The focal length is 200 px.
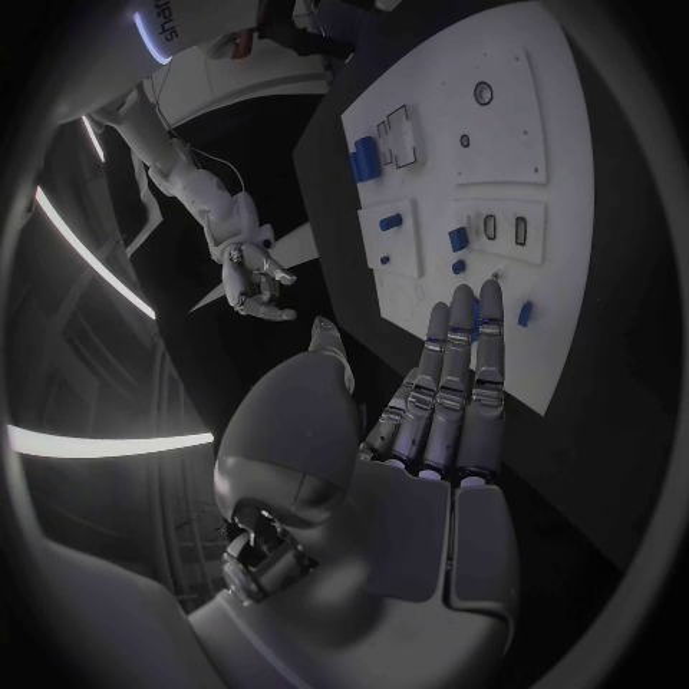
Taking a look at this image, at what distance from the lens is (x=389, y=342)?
0.501 m

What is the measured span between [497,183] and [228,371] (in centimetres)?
134.5

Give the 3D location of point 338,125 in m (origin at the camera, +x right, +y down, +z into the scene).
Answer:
(-0.020, -0.367, 0.311)

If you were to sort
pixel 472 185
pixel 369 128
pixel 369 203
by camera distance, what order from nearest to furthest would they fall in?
pixel 472 185, pixel 369 128, pixel 369 203

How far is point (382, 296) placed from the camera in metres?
0.446

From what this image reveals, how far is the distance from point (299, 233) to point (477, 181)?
1490mm

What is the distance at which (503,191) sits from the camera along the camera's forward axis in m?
0.143

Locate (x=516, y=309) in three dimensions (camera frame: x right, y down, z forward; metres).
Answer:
(0.204, -0.035, 0.184)

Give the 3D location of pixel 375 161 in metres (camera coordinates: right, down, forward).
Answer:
(0.045, -0.240, 0.266)

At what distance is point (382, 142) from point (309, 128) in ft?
0.995

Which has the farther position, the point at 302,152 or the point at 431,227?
the point at 302,152

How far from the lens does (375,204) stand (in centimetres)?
33.0

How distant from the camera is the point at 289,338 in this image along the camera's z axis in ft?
3.766

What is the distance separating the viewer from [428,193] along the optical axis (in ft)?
0.751

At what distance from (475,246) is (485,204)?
4.4cm

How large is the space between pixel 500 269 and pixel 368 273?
1.033 feet

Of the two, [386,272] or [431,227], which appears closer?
[431,227]

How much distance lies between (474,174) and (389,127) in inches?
5.21

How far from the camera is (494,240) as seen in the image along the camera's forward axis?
0.171m

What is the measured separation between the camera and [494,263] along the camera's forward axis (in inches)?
7.47

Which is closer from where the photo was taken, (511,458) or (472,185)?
(472,185)

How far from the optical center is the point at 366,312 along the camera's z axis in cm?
54.7

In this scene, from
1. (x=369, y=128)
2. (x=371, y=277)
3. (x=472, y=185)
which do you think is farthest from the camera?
(x=371, y=277)
